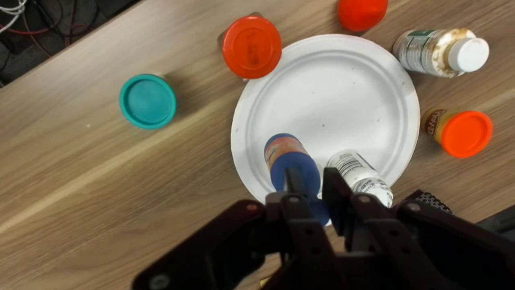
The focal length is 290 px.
width (the white bottle seen at (x=442, y=52))	4.1 centimetres
the white bottle seen at (x=442, y=52) end-to-end length	9.0 centimetres
point-to-point distance the white bottle seen at (x=442, y=52)–the green label seen at (x=419, y=32)	5.1 centimetres
